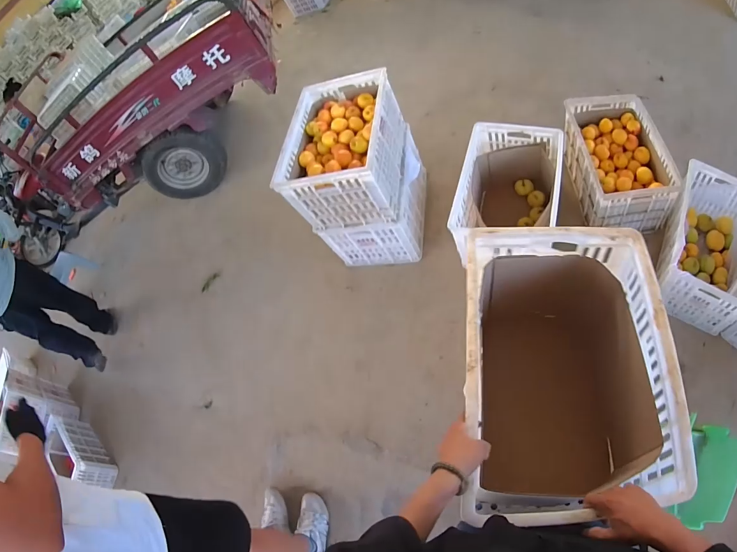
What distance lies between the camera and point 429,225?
1.566 m

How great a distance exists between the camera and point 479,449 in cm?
44.8

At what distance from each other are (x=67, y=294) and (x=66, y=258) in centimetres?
94.5

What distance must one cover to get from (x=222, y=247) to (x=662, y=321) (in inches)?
76.68

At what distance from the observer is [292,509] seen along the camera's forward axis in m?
1.226

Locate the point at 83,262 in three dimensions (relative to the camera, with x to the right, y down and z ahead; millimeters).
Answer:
(-2188, -100, 2417)

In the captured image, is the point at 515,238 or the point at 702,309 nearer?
the point at 515,238

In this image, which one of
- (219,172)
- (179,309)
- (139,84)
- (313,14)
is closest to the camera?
(139,84)

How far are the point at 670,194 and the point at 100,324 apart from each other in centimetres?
285.8

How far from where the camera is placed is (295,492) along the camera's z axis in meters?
1.284

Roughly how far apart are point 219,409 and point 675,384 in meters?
1.635

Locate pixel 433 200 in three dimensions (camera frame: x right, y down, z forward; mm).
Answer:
(267, -311, 1581)

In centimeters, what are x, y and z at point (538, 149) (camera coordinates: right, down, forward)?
(63.0, -47.5, 130.6)

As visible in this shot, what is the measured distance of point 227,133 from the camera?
6.731 ft

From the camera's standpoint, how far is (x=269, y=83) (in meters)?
1.639

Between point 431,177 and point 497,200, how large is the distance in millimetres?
302

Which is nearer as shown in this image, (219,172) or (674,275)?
(674,275)

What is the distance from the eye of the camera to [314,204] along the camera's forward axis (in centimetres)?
127.2

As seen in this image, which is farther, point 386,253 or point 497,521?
point 386,253

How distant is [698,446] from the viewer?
68.3 cm

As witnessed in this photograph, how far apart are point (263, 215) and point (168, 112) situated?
2.424 ft

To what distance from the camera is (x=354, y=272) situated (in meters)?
1.620

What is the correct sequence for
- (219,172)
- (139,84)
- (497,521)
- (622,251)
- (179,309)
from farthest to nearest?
(219,172) → (179,309) → (139,84) → (622,251) → (497,521)
